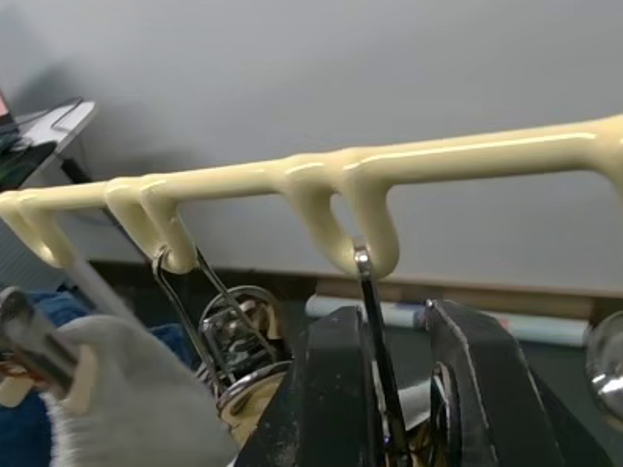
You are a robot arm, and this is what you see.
**What's the distance to the surface at (578, 150) from the camera position?
A: 0.152 metres
B: 0.076 metres**
B

**From the camera's viewpoint, is the surface at (287, 395) closer in than the surface at (114, 352)?
A: No
B: Yes**
B

**Tell me how far into the scene the surface at (335, 461) sits, measured from the camera.
A: 0.110 metres
B: 0.062 metres**
B

**Let me know the depth of the surface at (126, 335).
A: 0.113 metres
B: 0.201 metres**
B

**Tell me the distance between the camera and the surface at (472, 339).
A: 0.080 metres
B: 0.169 metres**
A

**How far does the camera sit from the surface at (535, 166)?
A: 0.115 metres
B: 0.080 metres**
B

